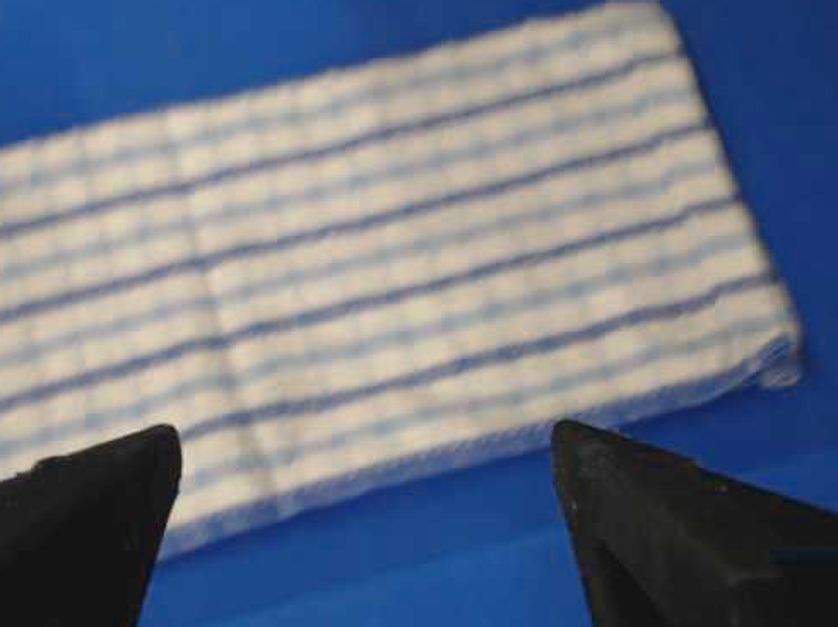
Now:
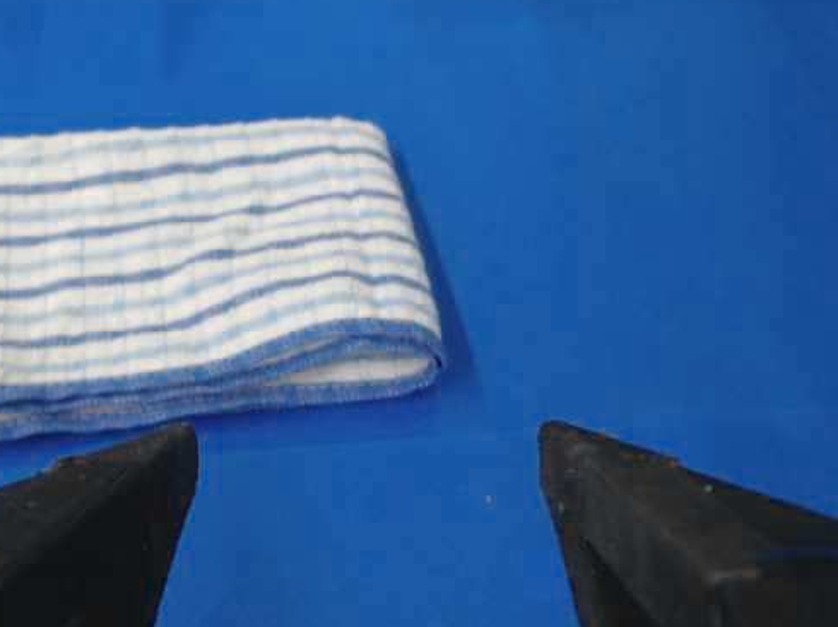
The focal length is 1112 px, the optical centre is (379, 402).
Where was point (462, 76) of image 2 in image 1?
[194, 8]
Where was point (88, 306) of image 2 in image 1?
out of view
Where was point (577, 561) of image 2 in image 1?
on the gripper
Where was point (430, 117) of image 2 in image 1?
[157, 94]
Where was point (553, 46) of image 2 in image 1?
out of view
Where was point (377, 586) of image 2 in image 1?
out of view
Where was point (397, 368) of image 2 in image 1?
hidden
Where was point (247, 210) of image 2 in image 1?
out of view
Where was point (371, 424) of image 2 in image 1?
out of view
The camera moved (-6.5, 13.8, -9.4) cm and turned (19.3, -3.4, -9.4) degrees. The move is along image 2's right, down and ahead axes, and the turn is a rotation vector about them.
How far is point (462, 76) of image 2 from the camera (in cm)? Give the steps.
Same point in image 1: (194, 8)
Lens distortion: small
Corrected for the turn = (194, 8) rotated by (-19.3, 3.4, 9.4) degrees = (303, 380)
Shift in y = 380 - 76 = 304 px
Pixels from centre = 380 - 402 = -22 px
Depth = (focal length * move down - pixels from centre * move ahead) / shift = (1112 * 13.8 - (-22) * (-9.4)) / 304 = (15345.6 - 206.8) / 304 = 15138.8 / 304 = 49.8 cm
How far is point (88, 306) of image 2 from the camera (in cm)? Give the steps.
Same point in image 1: out of view, so can't triangulate
Depth ≈ 37.6 cm
